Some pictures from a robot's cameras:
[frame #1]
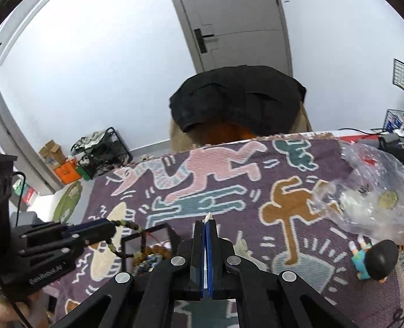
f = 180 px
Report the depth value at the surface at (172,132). 0.655 meters.
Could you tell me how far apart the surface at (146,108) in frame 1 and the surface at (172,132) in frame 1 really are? 1.185 meters.
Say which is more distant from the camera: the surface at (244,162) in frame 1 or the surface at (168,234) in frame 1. The surface at (244,162) in frame 1.
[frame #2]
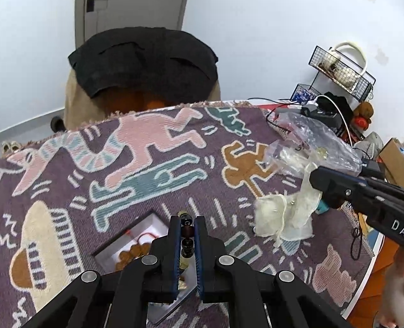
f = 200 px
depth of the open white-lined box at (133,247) 0.242 meters.
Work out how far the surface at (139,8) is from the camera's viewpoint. 1.078 meters.
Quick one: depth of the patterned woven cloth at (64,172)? 0.300 meters.
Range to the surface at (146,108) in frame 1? 1.660 meters.
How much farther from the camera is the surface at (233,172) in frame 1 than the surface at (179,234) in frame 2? 0.326 meters.
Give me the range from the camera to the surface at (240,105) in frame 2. 0.604 meters.
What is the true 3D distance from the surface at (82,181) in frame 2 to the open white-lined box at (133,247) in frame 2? 0.159 meters.
